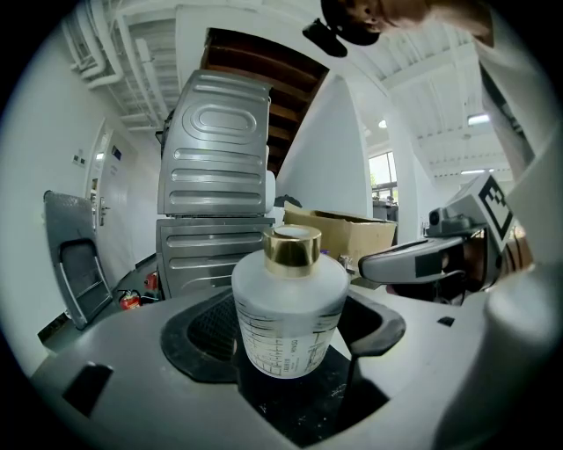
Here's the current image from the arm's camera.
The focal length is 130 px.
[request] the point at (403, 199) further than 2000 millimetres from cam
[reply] No
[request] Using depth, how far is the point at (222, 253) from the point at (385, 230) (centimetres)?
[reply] 83.5 centimetres
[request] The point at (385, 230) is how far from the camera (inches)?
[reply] 24.6 inches
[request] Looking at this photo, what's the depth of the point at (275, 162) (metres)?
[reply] 1.953 metres
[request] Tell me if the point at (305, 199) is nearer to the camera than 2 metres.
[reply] Yes
